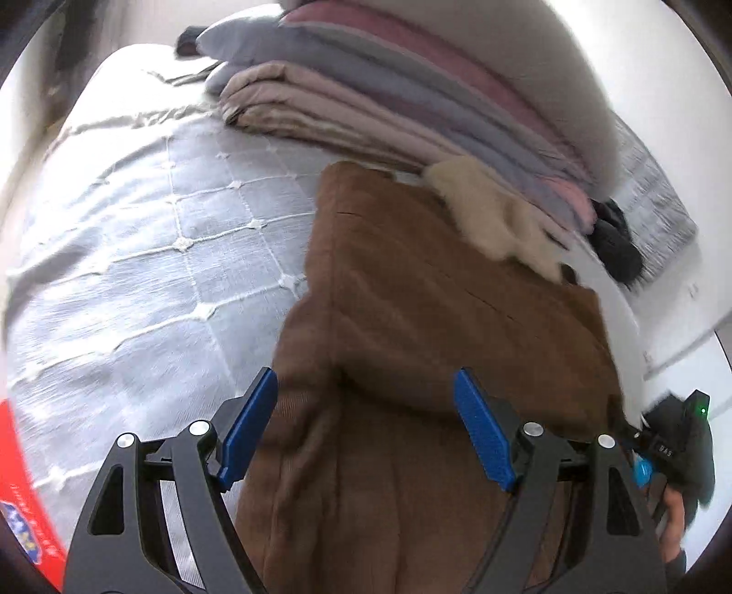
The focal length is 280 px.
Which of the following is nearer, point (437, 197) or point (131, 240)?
point (131, 240)

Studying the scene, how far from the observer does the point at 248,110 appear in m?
0.27

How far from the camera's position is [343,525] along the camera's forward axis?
121 millimetres

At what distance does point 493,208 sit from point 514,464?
34.7 cm

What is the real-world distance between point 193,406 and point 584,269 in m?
0.91

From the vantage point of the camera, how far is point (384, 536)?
127 mm

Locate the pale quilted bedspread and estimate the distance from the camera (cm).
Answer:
(151,255), 19.1 cm

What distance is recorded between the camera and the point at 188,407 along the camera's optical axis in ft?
0.48

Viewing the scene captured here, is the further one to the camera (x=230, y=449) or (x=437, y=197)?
(x=437, y=197)

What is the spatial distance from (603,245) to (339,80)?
1.12 meters

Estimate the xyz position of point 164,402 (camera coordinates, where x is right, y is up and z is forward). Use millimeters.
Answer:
(-130, -67, 141)

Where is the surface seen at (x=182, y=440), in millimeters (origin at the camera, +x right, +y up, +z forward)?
(-53, -41, 62)

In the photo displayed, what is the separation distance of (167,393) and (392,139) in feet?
1.24

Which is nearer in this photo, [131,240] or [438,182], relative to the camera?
[131,240]

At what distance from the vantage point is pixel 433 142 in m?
0.37

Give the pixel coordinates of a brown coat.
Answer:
[449, 327]

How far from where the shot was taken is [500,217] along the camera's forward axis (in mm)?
340

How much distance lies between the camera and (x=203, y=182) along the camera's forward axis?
263 mm

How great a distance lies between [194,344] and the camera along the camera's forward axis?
174mm
